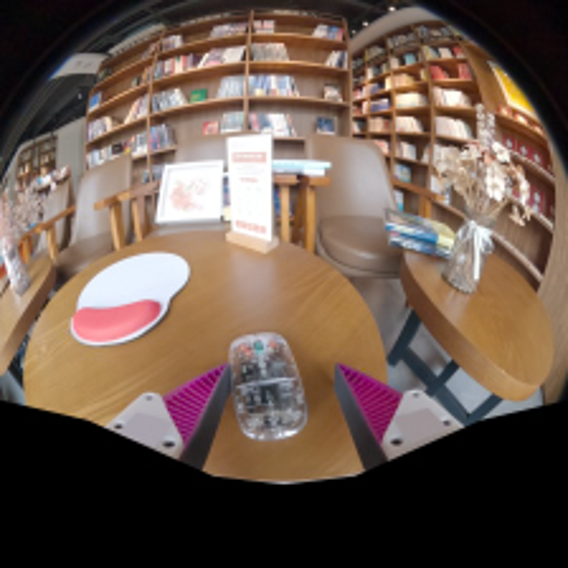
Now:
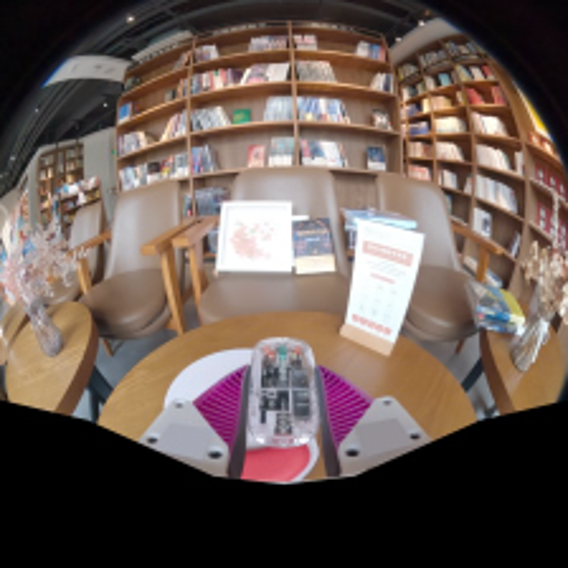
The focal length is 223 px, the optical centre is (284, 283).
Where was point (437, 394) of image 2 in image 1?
[313, 283]
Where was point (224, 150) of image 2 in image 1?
[181, 128]
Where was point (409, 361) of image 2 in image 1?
[288, 257]
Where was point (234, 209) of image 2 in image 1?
[174, 170]
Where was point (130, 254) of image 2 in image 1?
[90, 222]
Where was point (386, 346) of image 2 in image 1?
[263, 244]
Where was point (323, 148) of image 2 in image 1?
[271, 120]
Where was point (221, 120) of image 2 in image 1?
[179, 100]
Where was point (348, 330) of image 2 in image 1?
[233, 236]
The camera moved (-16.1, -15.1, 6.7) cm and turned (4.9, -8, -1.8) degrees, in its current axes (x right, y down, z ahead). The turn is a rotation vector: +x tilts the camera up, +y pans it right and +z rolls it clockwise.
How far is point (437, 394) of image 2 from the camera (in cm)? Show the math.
Match in image 1: (313, 283)
Lens distortion: too large to triangulate
Depth by eye ≈ 26.2 cm
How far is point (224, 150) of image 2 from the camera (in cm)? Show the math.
Match in image 1: (181, 128)
Lens distortion: too large to triangulate
Depth by eye ≈ 175.4 cm
